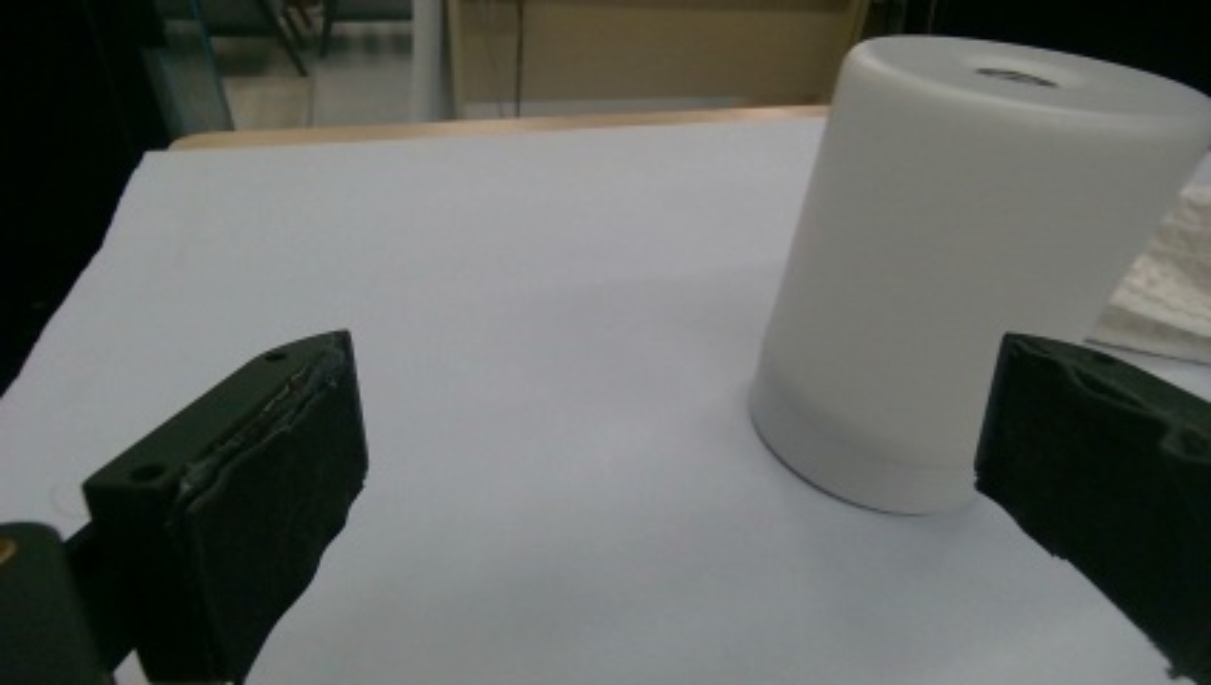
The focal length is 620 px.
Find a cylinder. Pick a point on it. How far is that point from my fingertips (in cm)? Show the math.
Where the fingertips would meet: pixel (660, 353), depth: about 11.2 cm
Cylinder: pixel (958, 269), depth: about 15.2 cm
Forward = object depth - fingertip depth = 15.2 - 11.2 = 4.0 cm
Right of the fingertips: about 7.7 cm
Down from the fingertips: about -2.0 cm
Total distance = sqrt(forward^2 + right^2 + down^2) = sqrt(4.0^2 + 7.7^2 + (-2.0)^2) = 8.9 cm
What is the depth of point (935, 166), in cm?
14.4
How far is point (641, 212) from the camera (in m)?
0.355
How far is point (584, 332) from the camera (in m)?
0.263
